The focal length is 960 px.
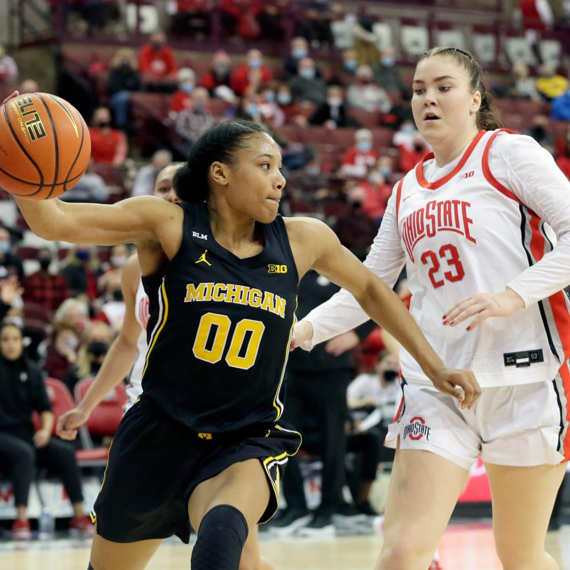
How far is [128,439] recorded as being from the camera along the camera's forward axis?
317 centimetres

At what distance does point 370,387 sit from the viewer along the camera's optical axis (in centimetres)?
887

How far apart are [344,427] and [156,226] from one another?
4.71 meters

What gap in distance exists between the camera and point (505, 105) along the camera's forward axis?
18.4m

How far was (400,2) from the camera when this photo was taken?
20.9 meters

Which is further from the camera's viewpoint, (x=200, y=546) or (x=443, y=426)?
(x=443, y=426)

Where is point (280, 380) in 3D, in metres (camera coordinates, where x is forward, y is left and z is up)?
(3.23, 0.02, -0.32)

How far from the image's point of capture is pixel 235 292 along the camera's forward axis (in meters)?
3.08

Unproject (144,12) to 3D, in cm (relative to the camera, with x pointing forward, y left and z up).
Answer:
(1748, 255, 494)

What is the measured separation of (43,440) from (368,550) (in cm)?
274

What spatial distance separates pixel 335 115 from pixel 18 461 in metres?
10.5

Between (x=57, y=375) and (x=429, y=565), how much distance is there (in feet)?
21.1

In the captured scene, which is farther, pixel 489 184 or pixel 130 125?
pixel 130 125

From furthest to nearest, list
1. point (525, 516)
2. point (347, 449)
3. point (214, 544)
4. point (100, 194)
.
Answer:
point (100, 194), point (347, 449), point (525, 516), point (214, 544)

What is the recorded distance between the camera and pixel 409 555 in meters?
3.10

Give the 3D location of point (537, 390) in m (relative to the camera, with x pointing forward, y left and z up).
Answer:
(3.38, -0.88, -0.37)

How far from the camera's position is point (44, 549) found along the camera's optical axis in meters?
6.75

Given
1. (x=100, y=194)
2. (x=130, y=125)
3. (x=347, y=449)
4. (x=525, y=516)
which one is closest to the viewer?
(x=525, y=516)

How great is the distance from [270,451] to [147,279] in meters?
0.70

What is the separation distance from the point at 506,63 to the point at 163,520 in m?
19.1

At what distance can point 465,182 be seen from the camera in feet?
11.5

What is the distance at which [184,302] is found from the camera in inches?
121

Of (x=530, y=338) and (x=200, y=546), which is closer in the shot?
(x=200, y=546)
